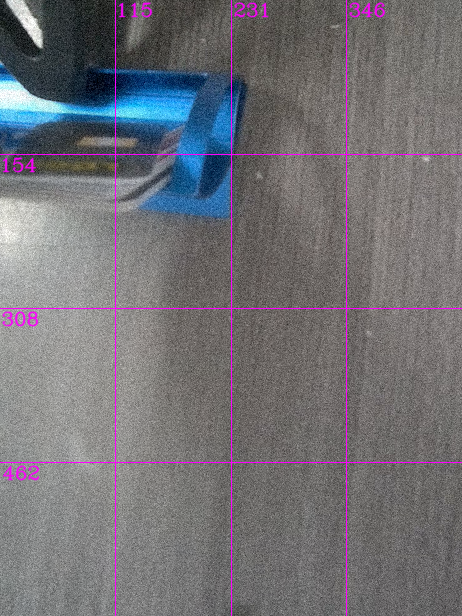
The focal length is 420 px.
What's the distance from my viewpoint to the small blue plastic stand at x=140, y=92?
11.4 cm.
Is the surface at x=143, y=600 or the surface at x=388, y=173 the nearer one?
The surface at x=388, y=173.
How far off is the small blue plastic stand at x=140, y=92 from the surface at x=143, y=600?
14.9 cm.
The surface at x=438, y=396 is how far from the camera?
12.9 cm.
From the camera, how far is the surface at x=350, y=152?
12.3 cm.
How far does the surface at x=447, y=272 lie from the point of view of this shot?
12.4 cm.
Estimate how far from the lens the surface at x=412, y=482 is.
13.2 cm.
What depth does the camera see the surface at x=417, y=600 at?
13.6 cm.
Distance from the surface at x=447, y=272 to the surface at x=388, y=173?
3.3 cm.
